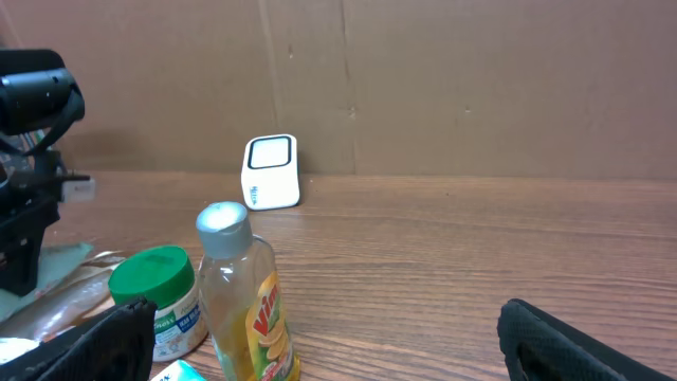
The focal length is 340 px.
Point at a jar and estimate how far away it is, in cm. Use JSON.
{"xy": [153, 275], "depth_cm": 29.0}
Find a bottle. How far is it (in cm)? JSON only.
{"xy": [238, 284], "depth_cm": 21.2}
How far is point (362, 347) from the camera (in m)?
0.303
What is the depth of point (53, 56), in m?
0.310
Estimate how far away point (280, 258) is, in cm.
43.5
